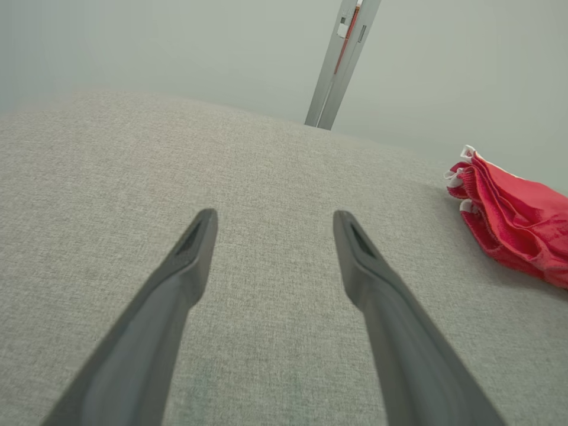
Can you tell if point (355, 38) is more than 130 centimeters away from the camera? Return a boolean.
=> false
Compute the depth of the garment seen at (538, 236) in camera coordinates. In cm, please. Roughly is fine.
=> around 24 centimeters
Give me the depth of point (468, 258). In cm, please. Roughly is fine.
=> around 27 centimeters
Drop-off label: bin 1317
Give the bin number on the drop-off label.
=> Bin 1317
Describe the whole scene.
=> Two dark gripper fingers reach in from the bottom over a grey, fabric-like surface. A folded red cloth item with white edging lies at the right, and a metal post with a red stripe stands near the top against a pale wall.
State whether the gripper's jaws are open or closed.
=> The jaws are open, with a clear gap between them.
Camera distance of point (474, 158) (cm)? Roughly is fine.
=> around 30 centimeters
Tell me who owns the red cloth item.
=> The photo can't show who owns it, so I can't tell.
